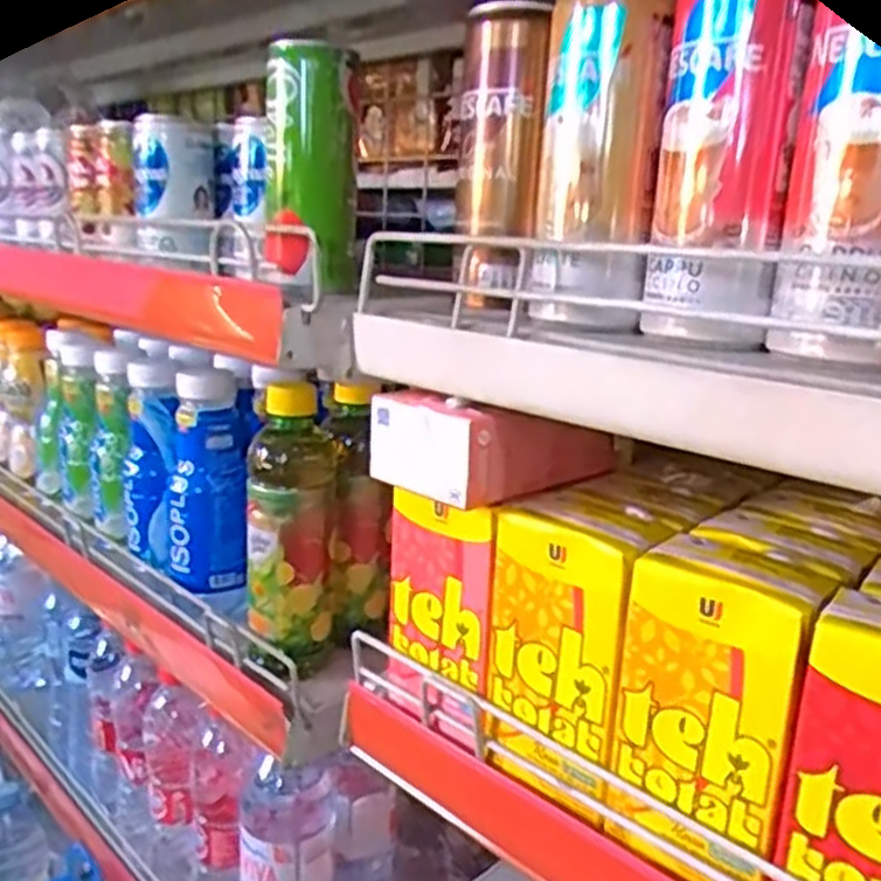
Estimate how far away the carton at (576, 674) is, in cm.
36.7
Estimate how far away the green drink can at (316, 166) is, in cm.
46.3
